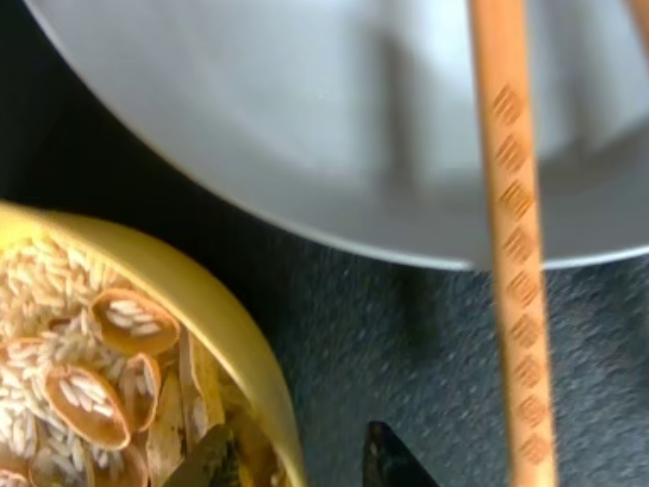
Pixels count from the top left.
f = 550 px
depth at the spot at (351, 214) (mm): 105
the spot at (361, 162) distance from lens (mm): 112
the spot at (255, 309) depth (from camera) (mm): 126
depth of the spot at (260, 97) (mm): 112
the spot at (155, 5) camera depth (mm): 108
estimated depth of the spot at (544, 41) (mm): 106
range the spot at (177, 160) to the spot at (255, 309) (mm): 42
